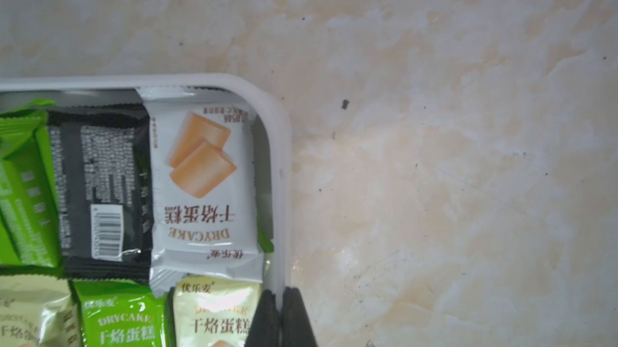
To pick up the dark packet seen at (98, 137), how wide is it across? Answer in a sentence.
From the image, the width of the dark packet seen at (98, 137) is estimated at 1.8 inches.

